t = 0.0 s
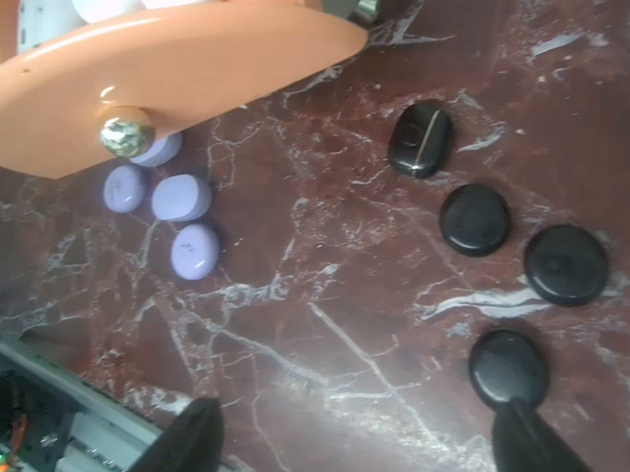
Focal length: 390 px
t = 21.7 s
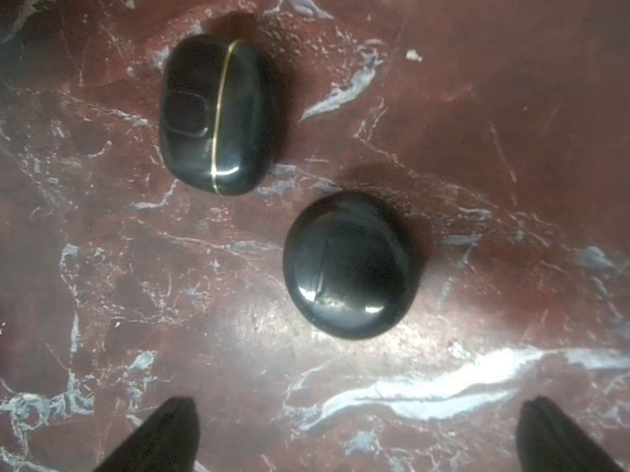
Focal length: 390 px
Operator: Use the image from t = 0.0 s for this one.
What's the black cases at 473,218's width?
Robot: Roughly 0.049 m.
